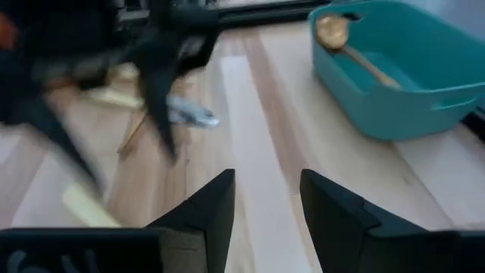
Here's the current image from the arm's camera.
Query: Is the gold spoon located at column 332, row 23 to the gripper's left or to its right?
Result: right
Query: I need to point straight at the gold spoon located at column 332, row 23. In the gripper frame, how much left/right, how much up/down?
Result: Go 0.106 m to the right and 0.083 m up.
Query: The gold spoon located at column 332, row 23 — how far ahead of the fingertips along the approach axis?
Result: 0.273 m in the pointing direction.
